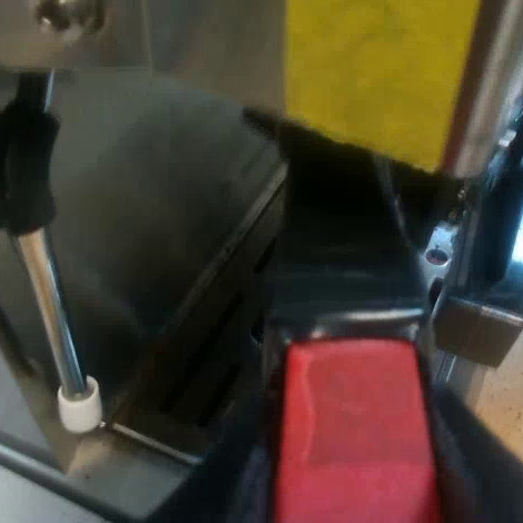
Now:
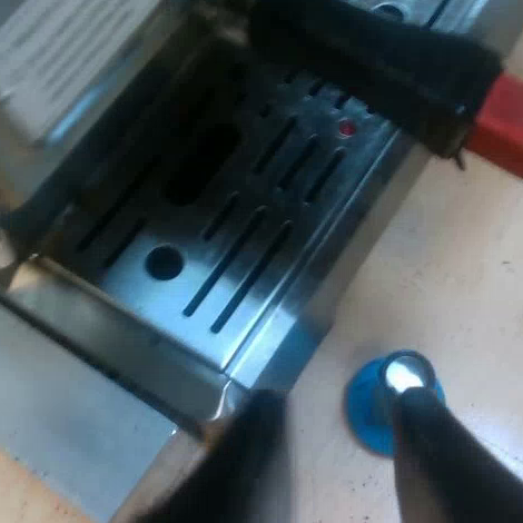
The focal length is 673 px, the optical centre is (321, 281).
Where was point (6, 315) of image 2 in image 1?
[69, 505]
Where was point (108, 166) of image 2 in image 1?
[181, 312]
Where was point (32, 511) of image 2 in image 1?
out of view
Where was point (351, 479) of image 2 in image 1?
out of view
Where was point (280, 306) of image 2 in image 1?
hidden
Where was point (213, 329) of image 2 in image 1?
hidden
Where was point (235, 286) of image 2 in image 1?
hidden
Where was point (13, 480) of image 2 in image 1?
out of view
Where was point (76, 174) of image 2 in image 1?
[153, 318]
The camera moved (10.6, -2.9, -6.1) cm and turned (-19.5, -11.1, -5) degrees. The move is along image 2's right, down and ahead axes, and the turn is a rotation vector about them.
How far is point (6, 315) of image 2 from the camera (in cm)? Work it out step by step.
Match in image 1: (69, 505)
Lens distortion: small
Without the rotation = (69, 505) rotated by (19.5, 11.1, 5) degrees = (211, 248)
Parallax in x = 211 − 6 = 205 px
Pixels from centre = 211 − 321 = -110 px
Depth = (focal length × move right − pixels from centre × move ahead) ÷ parallax = (673 × 10.6 − (-110) × (-6.1)) ÷ 205 = (7133.8 − 671) ÷ 205 = 6462.8 ÷ 205 = 31.5 cm
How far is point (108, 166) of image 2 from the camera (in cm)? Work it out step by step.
Match in image 1: (181, 312)
Lens distortion: small
Without the rotation = (181, 312) rotated by (19.5, 11.1, 5) degrees = (319, 71)
Parallax in x = 319 − 108 = 211 px
Pixels from centre = 319 − 321 = -2 px
Depth = (focal length × move right − pixels from centre × move ahead) ÷ parallax = (673 × 10.6 − (-2) × (-6.1)) ÷ 211 = (7133.8 − 12.2) ÷ 211 = 7121.6 ÷ 211 = 33.8 cm
